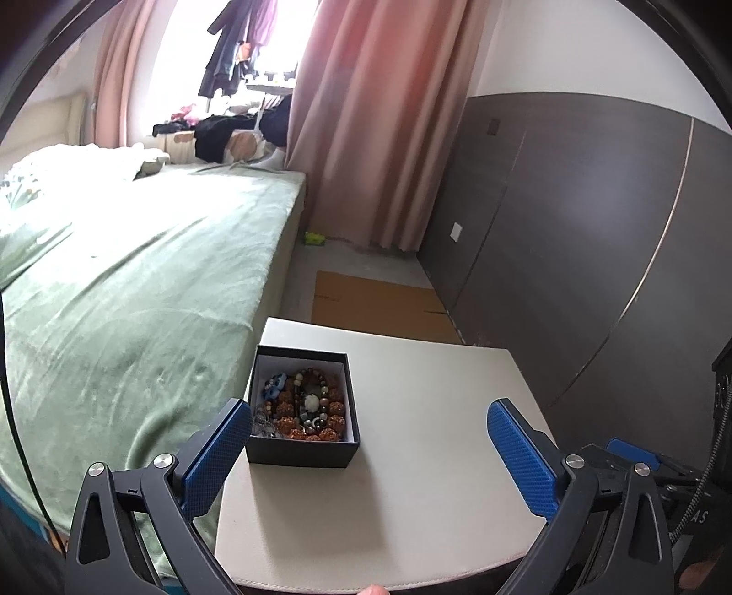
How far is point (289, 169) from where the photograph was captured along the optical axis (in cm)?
137.5

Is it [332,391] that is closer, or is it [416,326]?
[332,391]

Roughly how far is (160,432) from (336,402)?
19.7 cm

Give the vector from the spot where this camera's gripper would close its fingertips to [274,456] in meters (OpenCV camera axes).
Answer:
(-0.084, 0.090, 0.093)

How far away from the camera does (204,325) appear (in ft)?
1.173

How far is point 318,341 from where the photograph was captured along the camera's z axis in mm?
397

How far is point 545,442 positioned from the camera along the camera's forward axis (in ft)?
0.241

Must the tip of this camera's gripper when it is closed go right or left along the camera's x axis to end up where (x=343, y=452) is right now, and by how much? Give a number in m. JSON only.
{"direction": "left", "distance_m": 0.022}

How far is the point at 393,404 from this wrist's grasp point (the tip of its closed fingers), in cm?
22.5

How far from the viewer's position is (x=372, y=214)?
1554 millimetres

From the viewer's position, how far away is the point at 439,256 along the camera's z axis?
1.522 meters

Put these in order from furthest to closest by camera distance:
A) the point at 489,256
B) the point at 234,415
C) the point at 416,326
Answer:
the point at 416,326, the point at 489,256, the point at 234,415

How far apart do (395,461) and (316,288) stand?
1.093 metres

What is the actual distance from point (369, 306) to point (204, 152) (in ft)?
4.393

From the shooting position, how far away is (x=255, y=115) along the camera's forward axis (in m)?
1.295

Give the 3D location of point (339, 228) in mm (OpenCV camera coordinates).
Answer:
(-175, -546, 1649)

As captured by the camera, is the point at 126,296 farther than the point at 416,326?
No

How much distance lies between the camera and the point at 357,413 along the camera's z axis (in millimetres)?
318

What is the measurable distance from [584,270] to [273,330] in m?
0.790

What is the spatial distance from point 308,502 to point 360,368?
195 millimetres

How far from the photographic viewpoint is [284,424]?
9.80 inches

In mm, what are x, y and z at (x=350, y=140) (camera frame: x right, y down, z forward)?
(-97, -961, 1311)

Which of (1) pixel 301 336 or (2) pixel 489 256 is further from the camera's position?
(2) pixel 489 256

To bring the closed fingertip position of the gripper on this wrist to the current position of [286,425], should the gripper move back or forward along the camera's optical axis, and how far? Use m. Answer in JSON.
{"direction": "forward", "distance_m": 0.119}

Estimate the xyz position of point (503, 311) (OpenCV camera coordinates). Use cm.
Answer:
(50.3, -2.7, 96.8)

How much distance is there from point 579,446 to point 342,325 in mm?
946

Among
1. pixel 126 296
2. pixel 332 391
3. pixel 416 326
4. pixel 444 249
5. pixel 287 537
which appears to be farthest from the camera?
pixel 444 249
